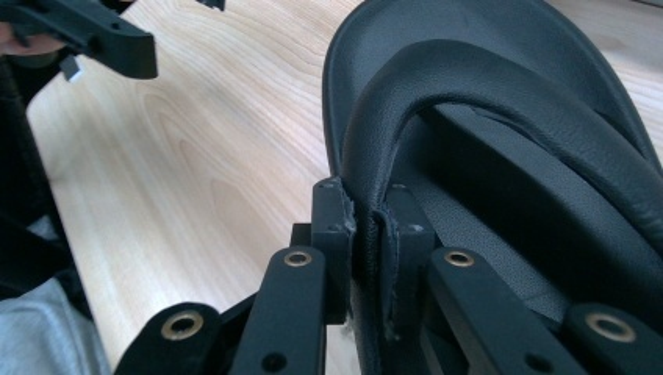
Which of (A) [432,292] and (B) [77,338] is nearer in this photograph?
(A) [432,292]

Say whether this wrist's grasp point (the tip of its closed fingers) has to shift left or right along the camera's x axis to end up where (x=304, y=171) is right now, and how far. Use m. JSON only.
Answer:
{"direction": "left", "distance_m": 0.026}

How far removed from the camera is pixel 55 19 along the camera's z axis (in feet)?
0.406

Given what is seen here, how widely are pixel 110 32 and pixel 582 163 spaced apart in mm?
159

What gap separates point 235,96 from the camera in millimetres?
283

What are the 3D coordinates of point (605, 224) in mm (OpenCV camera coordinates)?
(80, 11, 98)

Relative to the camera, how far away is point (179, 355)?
5.0 cm

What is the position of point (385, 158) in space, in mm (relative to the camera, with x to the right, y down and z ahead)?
(15, -8, 92)

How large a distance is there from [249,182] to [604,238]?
19.8 cm

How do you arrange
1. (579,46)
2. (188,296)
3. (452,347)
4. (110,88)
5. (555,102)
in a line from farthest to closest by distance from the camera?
(110,88), (188,296), (579,46), (555,102), (452,347)

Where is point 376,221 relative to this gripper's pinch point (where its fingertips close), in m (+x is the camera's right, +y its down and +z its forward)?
(0.003, 0.002, -0.027)

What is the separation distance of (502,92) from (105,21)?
0.446 ft

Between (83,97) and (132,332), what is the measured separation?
28.3 cm

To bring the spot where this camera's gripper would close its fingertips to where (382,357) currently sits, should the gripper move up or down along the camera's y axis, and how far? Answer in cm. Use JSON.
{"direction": "down", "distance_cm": 3.7}

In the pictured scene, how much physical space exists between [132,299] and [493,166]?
0.799 feet

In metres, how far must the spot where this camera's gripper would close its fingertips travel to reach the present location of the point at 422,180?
0.031

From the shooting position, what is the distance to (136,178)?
285mm

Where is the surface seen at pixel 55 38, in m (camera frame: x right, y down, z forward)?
(-0.104, -0.056, 0.127)

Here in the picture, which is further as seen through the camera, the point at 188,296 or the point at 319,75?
the point at 319,75

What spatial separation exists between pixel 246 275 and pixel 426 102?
16.1 centimetres

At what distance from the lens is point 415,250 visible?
7.3cm

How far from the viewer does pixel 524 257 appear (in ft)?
0.388

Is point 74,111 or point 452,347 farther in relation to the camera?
point 74,111

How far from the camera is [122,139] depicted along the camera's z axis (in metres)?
0.315

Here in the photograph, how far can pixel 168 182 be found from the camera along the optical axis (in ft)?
0.886

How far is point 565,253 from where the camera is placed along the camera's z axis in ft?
0.358

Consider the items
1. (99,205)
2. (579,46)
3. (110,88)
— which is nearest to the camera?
(579,46)
